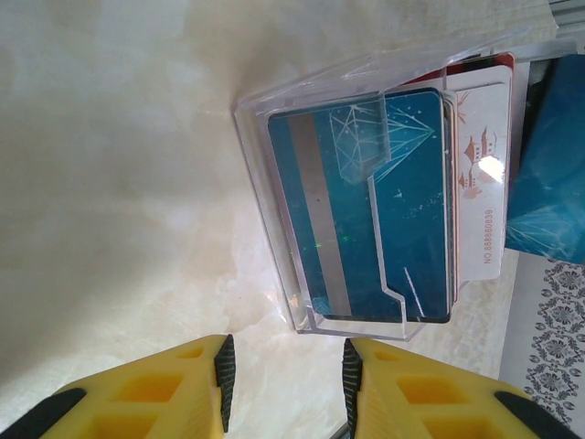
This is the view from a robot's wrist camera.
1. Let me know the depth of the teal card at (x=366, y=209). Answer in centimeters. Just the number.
12.4
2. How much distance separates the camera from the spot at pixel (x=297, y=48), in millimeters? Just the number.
139
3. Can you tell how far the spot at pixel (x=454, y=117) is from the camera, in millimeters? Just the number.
116
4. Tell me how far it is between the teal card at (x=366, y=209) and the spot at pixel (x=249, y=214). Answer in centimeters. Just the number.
4.2
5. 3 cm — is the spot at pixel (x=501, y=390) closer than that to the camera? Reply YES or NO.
NO.
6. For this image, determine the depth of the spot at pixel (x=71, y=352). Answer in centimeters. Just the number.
9.4
